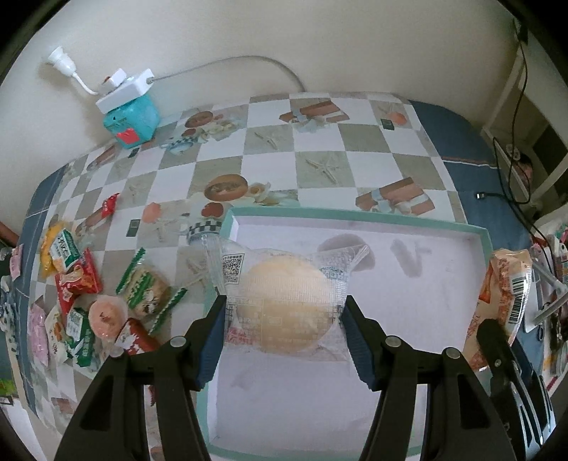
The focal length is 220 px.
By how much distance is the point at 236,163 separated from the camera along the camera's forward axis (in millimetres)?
258

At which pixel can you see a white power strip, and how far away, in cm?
(126, 93), 20.6 cm

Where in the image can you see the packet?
(504,298)

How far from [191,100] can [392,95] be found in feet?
1.220

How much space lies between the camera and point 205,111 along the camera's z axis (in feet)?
1.027

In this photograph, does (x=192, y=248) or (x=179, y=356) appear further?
(x=192, y=248)

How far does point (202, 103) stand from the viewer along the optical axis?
0.320 m

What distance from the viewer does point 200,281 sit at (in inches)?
8.02

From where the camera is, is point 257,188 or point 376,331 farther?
point 257,188

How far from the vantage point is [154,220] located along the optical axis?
236 millimetres

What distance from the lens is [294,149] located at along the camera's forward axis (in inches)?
10.22

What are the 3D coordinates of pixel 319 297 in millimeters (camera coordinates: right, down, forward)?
(17, 25, 99)

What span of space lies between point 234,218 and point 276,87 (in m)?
0.272

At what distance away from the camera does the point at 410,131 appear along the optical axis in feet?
0.874

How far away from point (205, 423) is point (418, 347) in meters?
0.205

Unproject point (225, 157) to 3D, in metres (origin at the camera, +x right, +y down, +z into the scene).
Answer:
(-0.075, -0.112, 0.264)

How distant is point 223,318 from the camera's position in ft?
0.318

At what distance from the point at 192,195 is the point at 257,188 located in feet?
0.266

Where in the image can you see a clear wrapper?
(284,301)

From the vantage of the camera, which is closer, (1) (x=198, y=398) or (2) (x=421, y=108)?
(1) (x=198, y=398)
